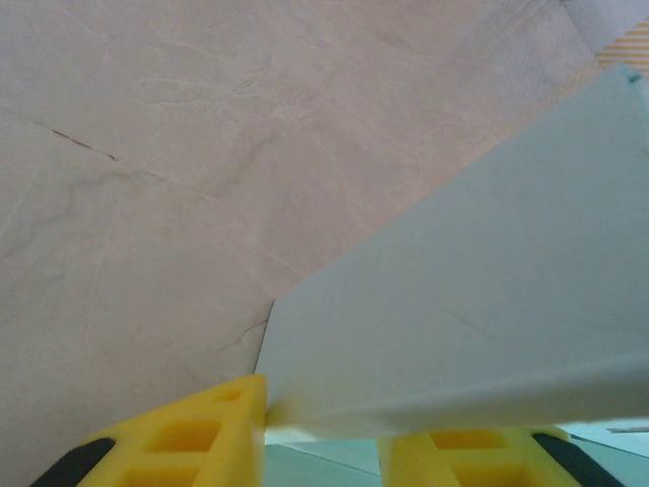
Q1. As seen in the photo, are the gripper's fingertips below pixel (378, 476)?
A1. No.

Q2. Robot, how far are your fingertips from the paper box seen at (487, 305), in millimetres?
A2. About 52 mm.

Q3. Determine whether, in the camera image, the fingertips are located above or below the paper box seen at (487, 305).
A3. Below.

